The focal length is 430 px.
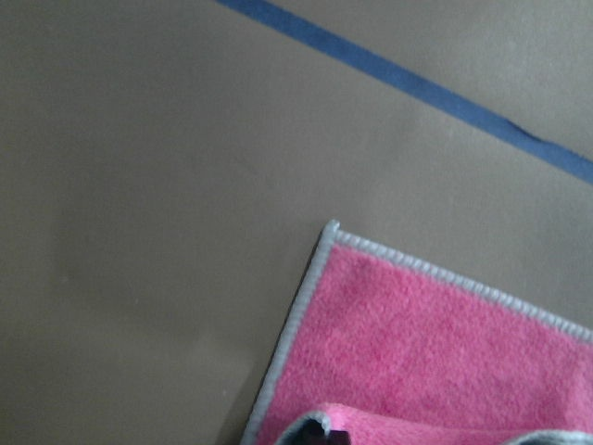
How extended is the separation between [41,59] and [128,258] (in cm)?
9.2

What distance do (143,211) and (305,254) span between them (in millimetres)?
72

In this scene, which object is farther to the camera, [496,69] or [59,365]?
[496,69]

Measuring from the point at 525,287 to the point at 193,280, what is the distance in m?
0.15

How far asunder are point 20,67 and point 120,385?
14.1 centimetres

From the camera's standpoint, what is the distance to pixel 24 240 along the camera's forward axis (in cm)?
17.9

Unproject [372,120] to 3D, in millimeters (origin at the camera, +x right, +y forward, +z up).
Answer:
(34, 194, 47)

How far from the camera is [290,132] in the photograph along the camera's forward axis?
191mm

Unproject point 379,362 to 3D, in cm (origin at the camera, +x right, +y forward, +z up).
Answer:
(3.6, 19.0, -6.0)

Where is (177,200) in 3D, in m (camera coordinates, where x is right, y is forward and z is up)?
(-0.051, 0.186, 0.010)

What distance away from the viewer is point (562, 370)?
0.20 meters

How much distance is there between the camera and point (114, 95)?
184 mm

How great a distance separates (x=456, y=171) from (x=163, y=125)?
132mm

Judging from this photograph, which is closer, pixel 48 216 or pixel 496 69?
pixel 48 216

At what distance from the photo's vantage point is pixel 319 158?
0.629 feet

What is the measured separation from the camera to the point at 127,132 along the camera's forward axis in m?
0.18

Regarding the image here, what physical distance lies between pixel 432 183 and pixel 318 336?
0.283 feet

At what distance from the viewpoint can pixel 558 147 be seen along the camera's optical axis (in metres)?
0.20

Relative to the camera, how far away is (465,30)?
0.20m

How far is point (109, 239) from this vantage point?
0.599ft
